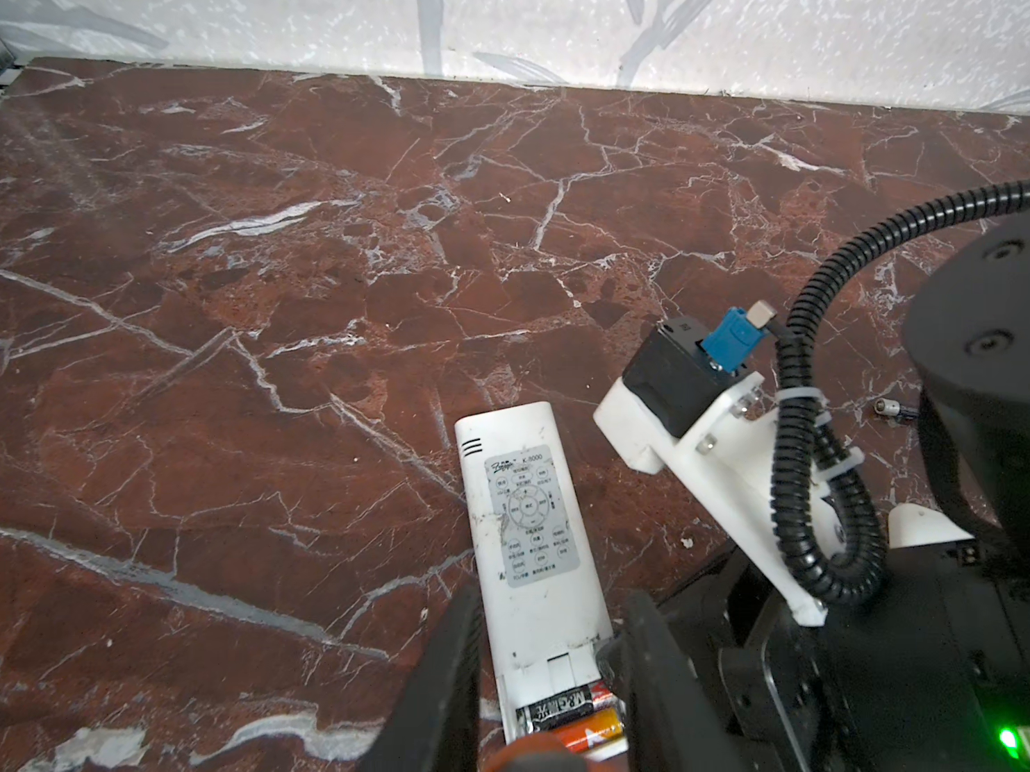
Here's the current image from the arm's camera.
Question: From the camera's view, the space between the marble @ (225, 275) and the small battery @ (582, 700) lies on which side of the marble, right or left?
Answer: right

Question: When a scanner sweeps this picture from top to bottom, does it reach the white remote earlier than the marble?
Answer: no

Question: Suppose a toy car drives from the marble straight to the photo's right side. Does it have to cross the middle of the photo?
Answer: yes

